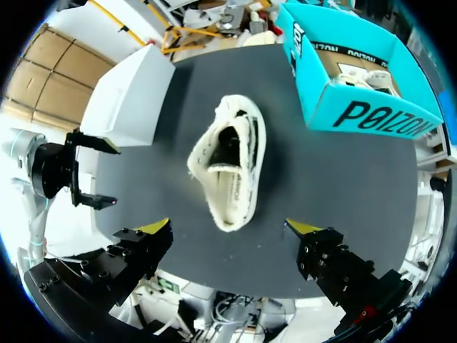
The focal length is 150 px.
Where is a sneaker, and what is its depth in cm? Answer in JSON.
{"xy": [228, 164], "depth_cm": 23.1}
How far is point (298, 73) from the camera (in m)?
0.24
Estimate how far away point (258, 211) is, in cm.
28.4
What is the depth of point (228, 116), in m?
0.24
